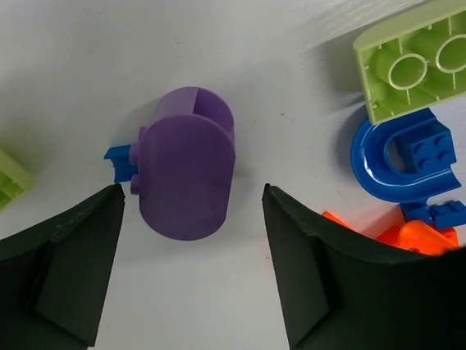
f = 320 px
### To move the lime green lego seen at 410,54 toward the middle of the image, do I slide it right or left?
left

### Numbering them 1 and 2 from the left in this photo, which gets number 1, the lime green lego seen at 410,54 or the purple lego seen at 184,156?
the purple lego

### Taking image rows numbered from the bottom, is the row of the purple lego seen at 184,156 minus the row of the lime green lego seen at 410,54 negative or positive?
negative

